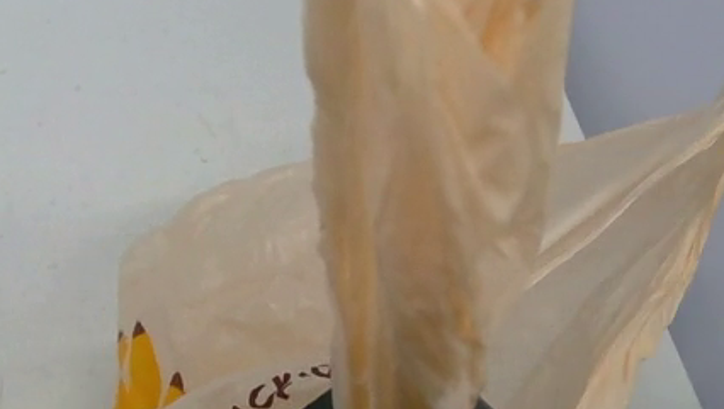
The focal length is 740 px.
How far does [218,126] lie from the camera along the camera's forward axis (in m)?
0.556

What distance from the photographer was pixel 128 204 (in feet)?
1.629

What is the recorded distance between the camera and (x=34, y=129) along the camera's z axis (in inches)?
19.36

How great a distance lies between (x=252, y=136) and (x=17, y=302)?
0.203m

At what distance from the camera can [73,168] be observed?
491 mm

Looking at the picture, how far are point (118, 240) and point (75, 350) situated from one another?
77 mm

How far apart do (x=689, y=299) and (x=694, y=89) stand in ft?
0.690

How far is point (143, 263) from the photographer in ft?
1.488

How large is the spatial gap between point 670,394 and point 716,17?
35.9 centimetres

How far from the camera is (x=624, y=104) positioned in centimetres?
76.4

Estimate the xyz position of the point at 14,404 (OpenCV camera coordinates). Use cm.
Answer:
(-18.7, 10.9, 41.1)

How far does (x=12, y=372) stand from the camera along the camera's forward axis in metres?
0.419

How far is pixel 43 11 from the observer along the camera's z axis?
0.535 m

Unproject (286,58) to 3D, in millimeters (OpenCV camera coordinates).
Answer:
(-59, -118, 617)

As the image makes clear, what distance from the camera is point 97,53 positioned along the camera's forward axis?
1.768ft

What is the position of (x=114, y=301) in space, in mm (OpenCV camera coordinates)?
(-149, 60, 462)

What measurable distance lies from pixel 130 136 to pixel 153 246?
96 mm
